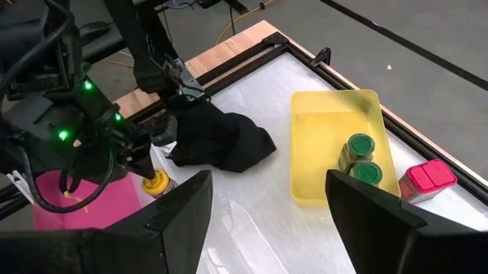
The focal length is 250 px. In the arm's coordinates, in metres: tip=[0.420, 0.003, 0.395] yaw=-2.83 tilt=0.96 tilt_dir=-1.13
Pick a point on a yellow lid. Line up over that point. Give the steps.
Yellow lid: at (155, 186)
Going straight down, the gripper lands at: (295, 272)
Error right in the image ≈ -0.233 m
Error up in the image ≈ 0.130 m
Image right, in the arm's axes = (cos(yaw), sin(yaw)) = (cos(-2.83), sin(-2.83)) = (-0.952, -0.307)
Image up, in the arm's axes = (-sin(yaw), cos(yaw)) = (0.307, -0.952)
Move = error right * image right + error up * image up = -0.233 * (-0.952, -0.307) + 0.130 * (0.307, -0.952) = (0.262, -0.052) m
New position = tip + move = (0.420, 0.003) + (0.262, -0.052) = (0.682, -0.049) m
Length of the move = sqrt(0.262^2 + (-0.052)^2) = 0.267 m
Already lined up (within 0.02 m)? 0.267 >= 0.02, so no
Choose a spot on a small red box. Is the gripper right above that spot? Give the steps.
Small red box: at (429, 177)
Going straight down, the gripper lands at: (295, 272)
Error right in the image ≈ 0.235 m
Error up in the image ≈ 0.127 m
Image right, in the arm's axes = (cos(yaw), sin(yaw)) = (cos(-2.83), sin(-2.83)) = (-0.952, -0.307)
Image up, in the arm's axes = (-sin(yaw), cos(yaw)) = (0.307, -0.952)
Move = error right * image right + error up * image up = 0.235 * (-0.952, -0.307) + 0.127 * (0.307, -0.952) = (-0.185, -0.193) m
New position = tip + move = (0.420, 0.003) + (-0.185, -0.193) = (0.235, -0.190) m
Length of the move = sqrt((-0.185)^2 + (-0.193)^2) = 0.267 m
Lined up (within 0.02 m)? 0.267 >= 0.02, so no
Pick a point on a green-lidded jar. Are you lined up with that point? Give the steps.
Green-lidded jar: at (367, 172)
Going straight down, the gripper lands at: (295, 272)
Error right in the image ≈ 0.130 m
Error up in the image ≈ 0.130 m
Image right, in the arm's axes = (cos(yaw), sin(yaw)) = (cos(-2.83), sin(-2.83)) = (-0.952, -0.307)
Image up, in the arm's axes = (-sin(yaw), cos(yaw)) = (0.307, -0.952)
Move = error right * image right + error up * image up = 0.130 * (-0.952, -0.307) + 0.130 * (0.307, -0.952) = (-0.084, -0.164) m
New position = tip + move = (0.420, 0.003) + (-0.084, -0.164) = (0.336, -0.161) m
Length of the move = sqrt((-0.084)^2 + (-0.164)^2) = 0.184 m
Lined up (within 0.02 m)? 0.184 >= 0.02, so no
